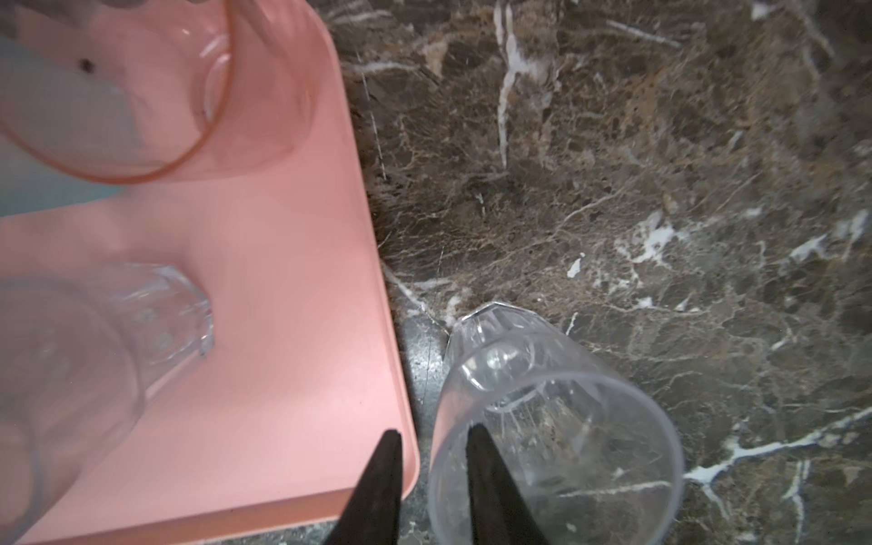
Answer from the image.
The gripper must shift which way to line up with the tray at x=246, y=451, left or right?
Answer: Left
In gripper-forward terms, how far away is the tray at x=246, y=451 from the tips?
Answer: Around 63 mm
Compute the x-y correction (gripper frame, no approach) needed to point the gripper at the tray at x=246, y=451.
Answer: Left 118 mm, down 94 mm
